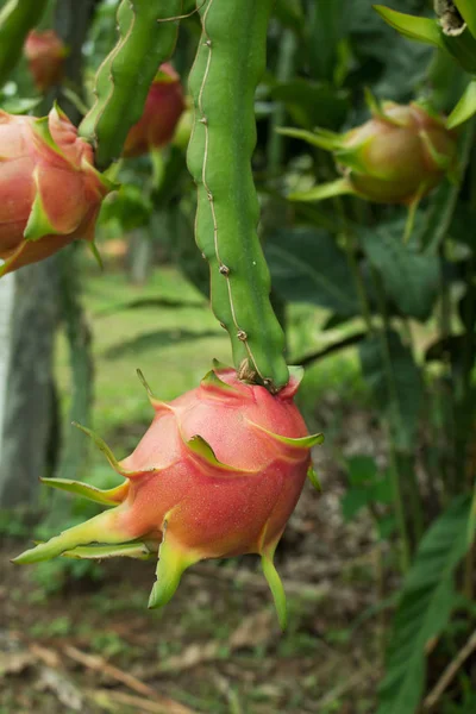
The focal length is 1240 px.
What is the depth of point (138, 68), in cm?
78.6
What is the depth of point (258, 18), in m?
0.749
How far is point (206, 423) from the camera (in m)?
0.691
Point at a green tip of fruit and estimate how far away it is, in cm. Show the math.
Location: (275, 589)
Endpoints: (264, 555), (285, 628)
Apparent size = sqrt((285 - 264)**2 + (628 - 555)**2) = 76 px
True size ~ 4.3 cm
Distance from the camera = focal length * true size / apparent size = 1240 * 4.3 / 76 = 70.2 cm
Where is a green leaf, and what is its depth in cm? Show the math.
Location: (393, 384)
Endpoints: (379, 333), (412, 449)
Apparent size = sqrt((412 - 379)**2 + (449 - 333)**2) = 121 px
True size ~ 12.8 cm
Distance from the camera = focal length * true size / apparent size = 1240 * 12.8 / 121 = 131.2 cm
